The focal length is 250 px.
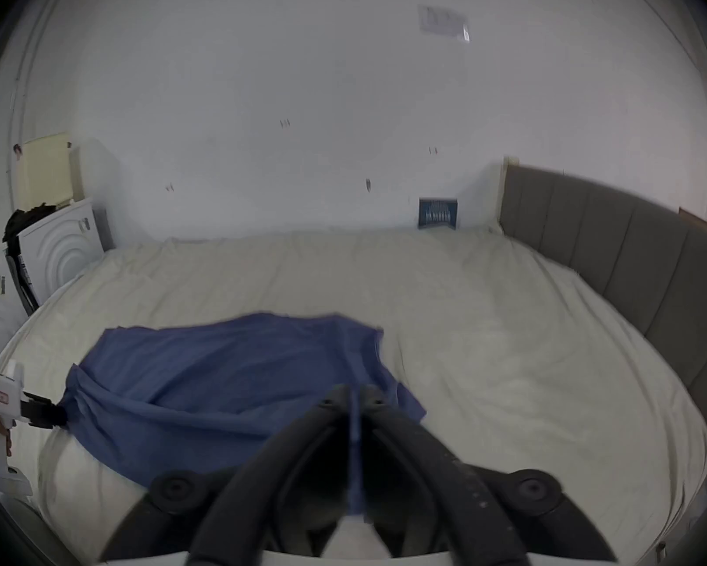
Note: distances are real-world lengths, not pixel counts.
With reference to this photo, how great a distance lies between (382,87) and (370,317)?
908 mm

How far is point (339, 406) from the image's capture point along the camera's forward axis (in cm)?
8.9

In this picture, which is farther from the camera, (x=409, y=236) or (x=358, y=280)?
(x=409, y=236)

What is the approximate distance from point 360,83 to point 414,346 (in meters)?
0.984

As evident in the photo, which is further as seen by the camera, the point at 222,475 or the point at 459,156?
the point at 459,156

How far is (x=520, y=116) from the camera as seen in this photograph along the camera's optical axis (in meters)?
0.794

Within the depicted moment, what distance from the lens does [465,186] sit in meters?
0.977

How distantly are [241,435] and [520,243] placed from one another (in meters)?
0.954

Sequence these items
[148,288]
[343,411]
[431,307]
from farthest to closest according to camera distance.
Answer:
[148,288] > [431,307] > [343,411]

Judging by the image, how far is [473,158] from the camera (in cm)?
91.5

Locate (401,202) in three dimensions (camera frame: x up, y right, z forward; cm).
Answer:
(34.8, 20.7, 102.4)

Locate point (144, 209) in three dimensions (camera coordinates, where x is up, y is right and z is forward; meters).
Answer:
(0.394, -1.151, 1.016)

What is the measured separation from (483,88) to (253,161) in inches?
41.63

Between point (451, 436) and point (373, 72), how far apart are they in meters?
1.149

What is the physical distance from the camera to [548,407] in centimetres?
25.4

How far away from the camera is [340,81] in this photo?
781 mm

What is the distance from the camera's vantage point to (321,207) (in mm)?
1038

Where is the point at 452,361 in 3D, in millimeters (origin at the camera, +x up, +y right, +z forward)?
(-124, 154, 357)

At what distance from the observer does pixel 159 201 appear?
3.284 ft

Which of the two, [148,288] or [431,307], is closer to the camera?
[431,307]

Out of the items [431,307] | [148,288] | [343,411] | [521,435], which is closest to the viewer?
[343,411]

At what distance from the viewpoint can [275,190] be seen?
0.999m

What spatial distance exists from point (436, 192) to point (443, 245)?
0.341 metres
